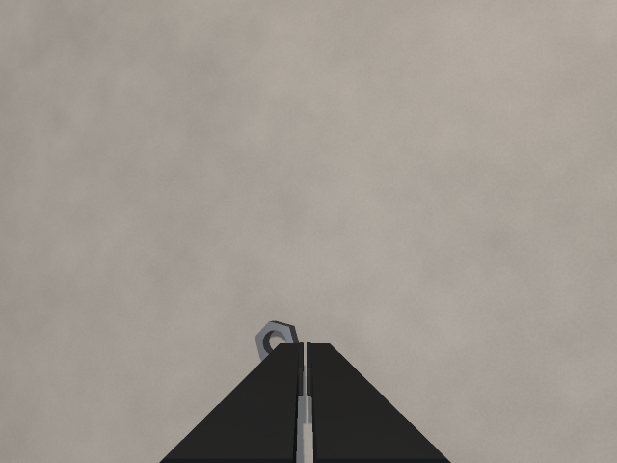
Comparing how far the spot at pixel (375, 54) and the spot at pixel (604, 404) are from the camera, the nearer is the spot at pixel (604, 404).
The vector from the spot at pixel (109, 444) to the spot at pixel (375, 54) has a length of 22.0 cm.
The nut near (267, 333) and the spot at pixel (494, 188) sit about 11.2 cm from each other.
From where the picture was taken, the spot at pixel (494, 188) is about 18.2 cm away.
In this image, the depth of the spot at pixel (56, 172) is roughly 24.0 cm.
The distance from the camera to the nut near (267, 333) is 18.9 cm.
